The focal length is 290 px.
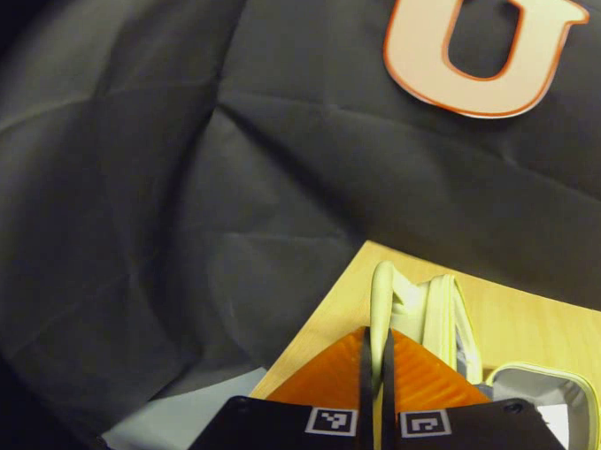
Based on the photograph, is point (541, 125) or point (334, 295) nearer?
point (541, 125)

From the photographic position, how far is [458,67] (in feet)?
1.156

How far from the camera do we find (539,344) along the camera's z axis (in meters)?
0.389

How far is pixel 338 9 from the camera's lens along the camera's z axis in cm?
39.7

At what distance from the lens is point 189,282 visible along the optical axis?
2.473ft

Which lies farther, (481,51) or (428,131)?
(428,131)

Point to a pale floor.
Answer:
(194, 423)

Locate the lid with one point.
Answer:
(452, 325)

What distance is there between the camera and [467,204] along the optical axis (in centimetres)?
48.9

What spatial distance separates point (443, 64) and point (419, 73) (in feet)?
0.156

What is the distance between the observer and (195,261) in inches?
29.26

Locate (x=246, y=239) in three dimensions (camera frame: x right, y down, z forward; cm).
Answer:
(-14.6, 4.3, 75.0)

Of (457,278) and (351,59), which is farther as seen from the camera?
(457,278)

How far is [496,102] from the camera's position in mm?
343

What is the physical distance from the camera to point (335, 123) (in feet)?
1.796

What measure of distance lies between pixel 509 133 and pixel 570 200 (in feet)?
0.644

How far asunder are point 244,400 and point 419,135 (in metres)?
0.526

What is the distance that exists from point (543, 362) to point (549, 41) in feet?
2.280

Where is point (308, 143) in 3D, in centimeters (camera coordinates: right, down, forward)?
(1.1, -20.3, 60.6)
